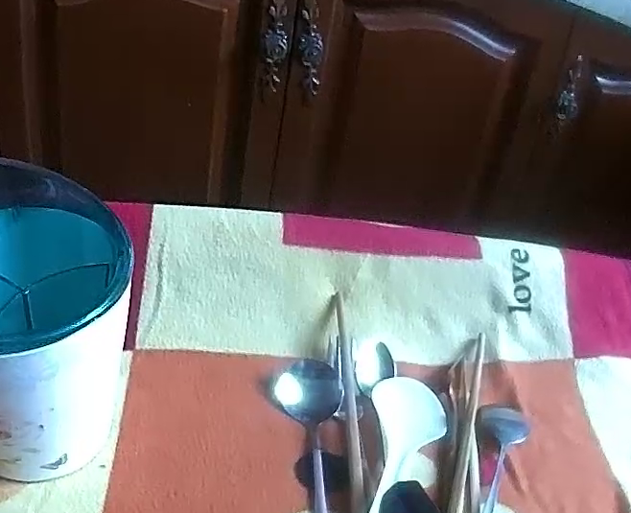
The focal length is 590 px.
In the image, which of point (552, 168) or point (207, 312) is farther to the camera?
point (552, 168)

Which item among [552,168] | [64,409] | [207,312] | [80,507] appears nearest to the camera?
[64,409]

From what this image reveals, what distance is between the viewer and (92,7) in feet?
2.218

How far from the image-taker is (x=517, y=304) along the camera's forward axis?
0.460m

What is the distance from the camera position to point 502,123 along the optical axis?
857mm

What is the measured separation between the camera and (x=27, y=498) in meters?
0.267

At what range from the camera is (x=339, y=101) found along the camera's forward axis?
2.652 ft

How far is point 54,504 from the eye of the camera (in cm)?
26.8

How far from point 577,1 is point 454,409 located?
2.151 ft

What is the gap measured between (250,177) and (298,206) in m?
0.088

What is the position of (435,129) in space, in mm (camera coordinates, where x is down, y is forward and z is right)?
(-188, 854, 182)

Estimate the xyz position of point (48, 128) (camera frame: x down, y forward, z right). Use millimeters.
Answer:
(-190, 759, -364)

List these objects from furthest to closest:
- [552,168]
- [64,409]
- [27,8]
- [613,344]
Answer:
[552,168]
[27,8]
[613,344]
[64,409]

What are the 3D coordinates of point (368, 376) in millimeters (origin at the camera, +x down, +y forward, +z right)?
(78, 387, 36)

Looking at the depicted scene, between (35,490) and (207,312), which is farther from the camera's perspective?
(207,312)

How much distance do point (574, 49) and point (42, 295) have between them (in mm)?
823

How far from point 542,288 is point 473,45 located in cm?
45.0

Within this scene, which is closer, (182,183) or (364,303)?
(364,303)

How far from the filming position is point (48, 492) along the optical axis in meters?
0.274

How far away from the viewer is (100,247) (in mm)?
276

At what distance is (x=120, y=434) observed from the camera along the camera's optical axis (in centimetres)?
31.6

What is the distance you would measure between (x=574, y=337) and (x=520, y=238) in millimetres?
548

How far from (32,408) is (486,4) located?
0.761 m
